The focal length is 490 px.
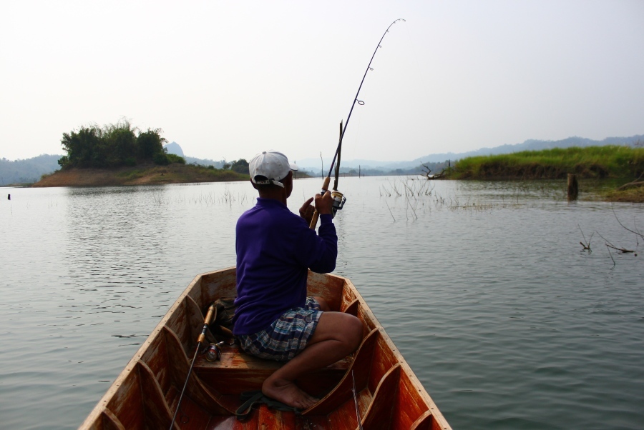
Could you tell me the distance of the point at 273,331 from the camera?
367 cm

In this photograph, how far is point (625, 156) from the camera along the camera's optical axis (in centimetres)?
4250

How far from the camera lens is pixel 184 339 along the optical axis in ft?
16.4

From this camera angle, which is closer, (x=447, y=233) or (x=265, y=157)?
(x=265, y=157)

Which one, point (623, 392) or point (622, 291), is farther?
point (622, 291)

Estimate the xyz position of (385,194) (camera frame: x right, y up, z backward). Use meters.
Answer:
(4.90, 1.58, -37.94)

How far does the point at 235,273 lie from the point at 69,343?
2.80 meters

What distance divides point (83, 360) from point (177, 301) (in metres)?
2.40

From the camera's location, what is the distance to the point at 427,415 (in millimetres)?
2746

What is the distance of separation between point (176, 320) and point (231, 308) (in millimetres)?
732

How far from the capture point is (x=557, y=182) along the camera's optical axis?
134 feet

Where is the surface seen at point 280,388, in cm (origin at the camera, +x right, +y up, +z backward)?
(-33, -135, -381)

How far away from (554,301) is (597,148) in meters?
46.3

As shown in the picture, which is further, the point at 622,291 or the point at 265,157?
the point at 622,291

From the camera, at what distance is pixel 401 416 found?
332 centimetres

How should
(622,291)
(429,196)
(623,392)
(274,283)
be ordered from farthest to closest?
(429,196) > (622,291) > (623,392) > (274,283)

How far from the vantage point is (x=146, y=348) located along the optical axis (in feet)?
12.0

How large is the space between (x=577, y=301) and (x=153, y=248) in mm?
11661

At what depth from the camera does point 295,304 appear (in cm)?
377

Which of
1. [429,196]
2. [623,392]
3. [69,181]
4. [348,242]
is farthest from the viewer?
[69,181]

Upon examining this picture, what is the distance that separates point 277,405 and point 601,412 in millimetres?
3284

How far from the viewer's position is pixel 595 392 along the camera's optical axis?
17.0 ft

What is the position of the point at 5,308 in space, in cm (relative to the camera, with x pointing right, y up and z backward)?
(-569, -169, -882)
